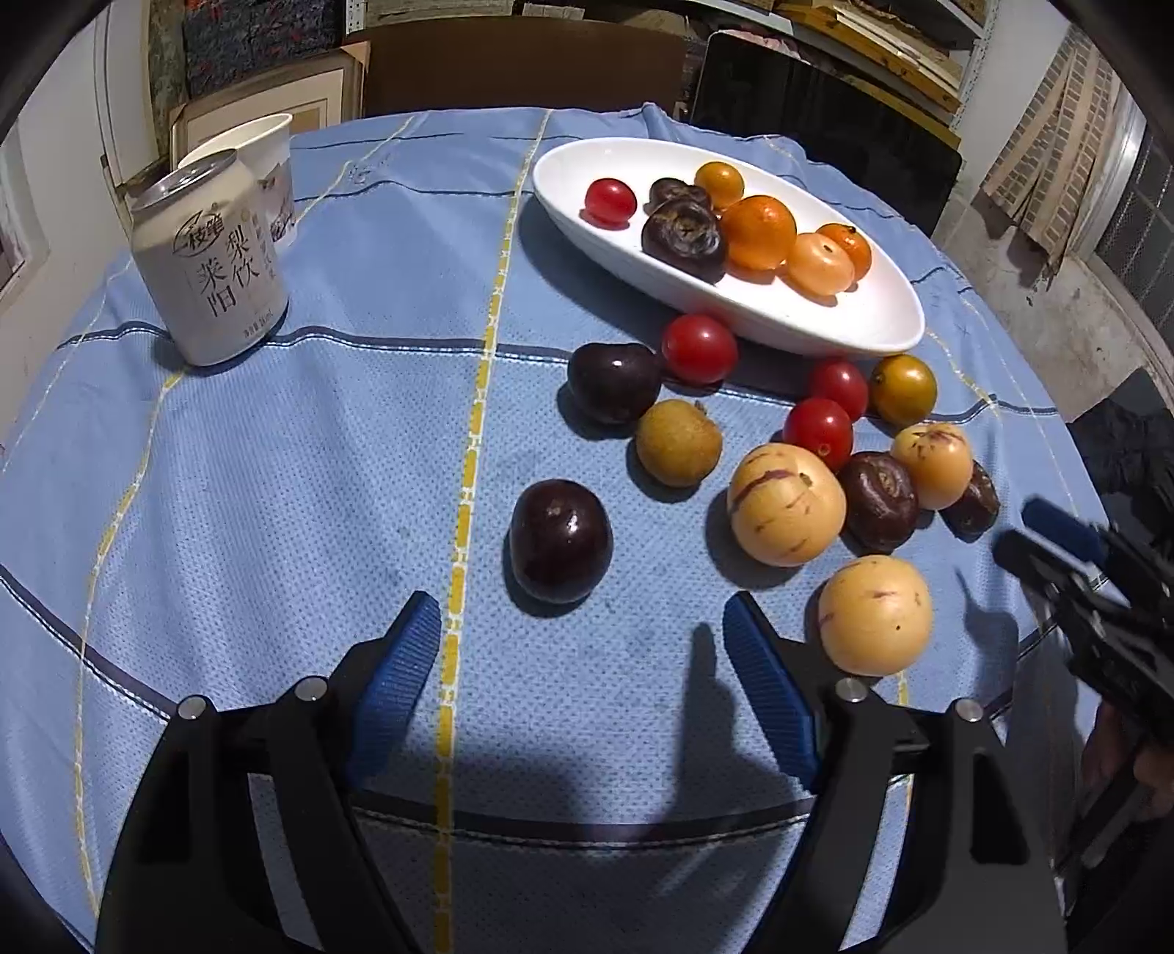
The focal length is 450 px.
**Does the dark plum miss out on being the less distant of it and the dark wrinkled fruit at x=685, y=237 from the lens?**
No

**In a top-to-bottom list of what's in the photo, would the dark wrinkled fruit at x=685, y=237 be placed after the dark plum?**
No

**To slide the white oval plate at x=866, y=323 to the horizontal centre of the photo, which way should it move, left or right?**
Left

**In a mirror-image copy of this photo, is the dark plum to the left or right of the yellow melon-like fruit at x=876, y=615?**
Right

**If the lens is focused on the dark plum, should I tell the photographer to turn the focus farther or nearer to sharpen the dark wrinkled fruit at x=685, y=237?**
Farther

**Would cropping away the right half of this picture keep the yellow melon-like fruit at x=876, y=615 in view?**
No

